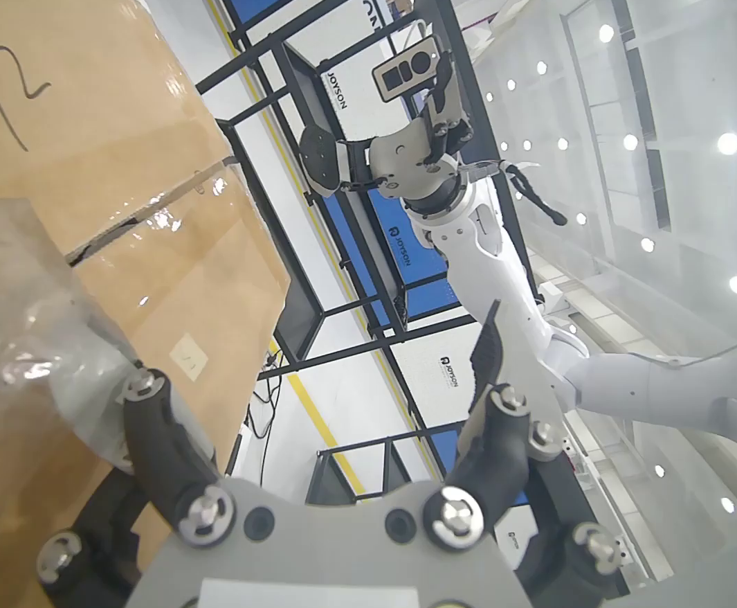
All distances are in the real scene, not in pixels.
Q: What's the straight distance from pixel (x=196, y=485) over to pixel (x=196, y=326)?
A: 5 inches
Q: Is pixel (x=299, y=91) at a shallower depth than pixel (x=174, y=132)?
A: No
Q: From where the camera is, is pixel (x=196, y=485) the more distant one compared to pixel (x=626, y=255)?
A: No
Q: Could you work out the distance between pixel (x=299, y=91) and pixel (x=630, y=82)?
A: 194 inches
Q: How far do you reckon pixel (x=147, y=295) is from pixel (x=626, y=255)?
A: 238 inches
Q: Distance to pixel (x=196, y=326) exceeds distance to pixel (x=147, y=295) by how much?
A: 1 inch
Q: How far off is pixel (x=630, y=82) from whoever took this picture?
A: 149 inches
